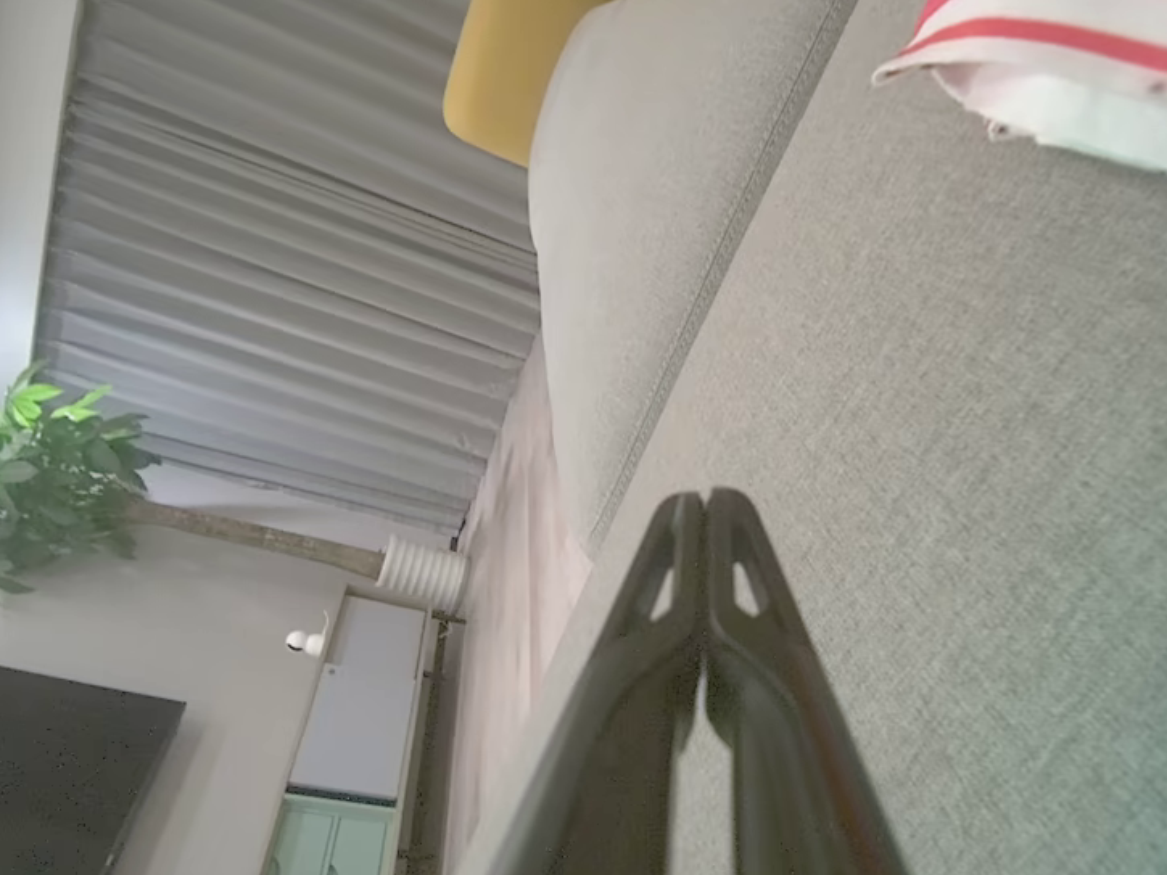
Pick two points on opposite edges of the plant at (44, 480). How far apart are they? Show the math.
True size ≈ 68.1 cm
Endpoints: (11, 387), (71, 553)
Apparent size = √((71 − 11)² + (553 − 387)²) = 177 px
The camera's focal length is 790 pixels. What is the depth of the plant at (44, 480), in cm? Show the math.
Distance = focal length × true size / apparent size = 790 × 68.1 / 177 = 303.9 cm
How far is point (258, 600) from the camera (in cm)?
326.8
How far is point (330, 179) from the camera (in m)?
3.40
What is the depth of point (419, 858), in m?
2.51
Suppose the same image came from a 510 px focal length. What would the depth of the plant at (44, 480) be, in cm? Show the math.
Distance = focal length × true size / apparent size = 510 × 68.1 / 177 = 196.2 cm
